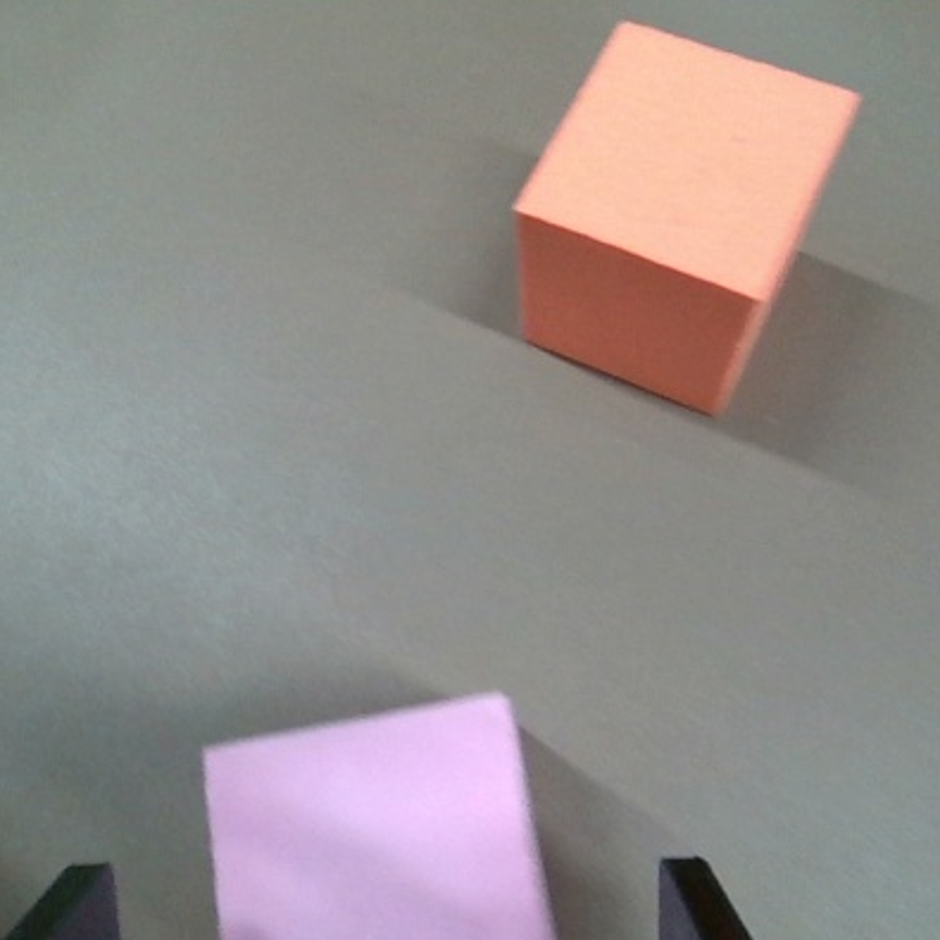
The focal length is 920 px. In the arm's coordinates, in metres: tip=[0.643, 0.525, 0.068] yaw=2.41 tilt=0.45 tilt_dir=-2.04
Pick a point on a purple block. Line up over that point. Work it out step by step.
Purple block: at (384, 912)
Going straight down, the gripper lands at: (394, 875)
Gap right in the image: about -0.002 m
Gap up in the image: about -0.006 m
Image right, in the arm's axes = (cos(yaw), sin(yaw)) = (cos(2.41), sin(2.41)) = (-0.744, 0.668)
Image up, in the arm's axes = (-sin(yaw), cos(yaw)) = (-0.668, -0.744)
Move = gap right * image right + gap up * image up = -0.002 * (-0.744, 0.668) + (-0.006) * (-0.668, -0.744) = (0.005, 0.003) m
Target = tip + move = (0.643, 0.525) + (0.005, 0.003) = (0.648, 0.528) m
Length of the move = sqrt(0.005^2 + 0.003^2) = 0.006 m
Lined up to begin with (within 0.02 m)? 0.006 < 0.02, so yes
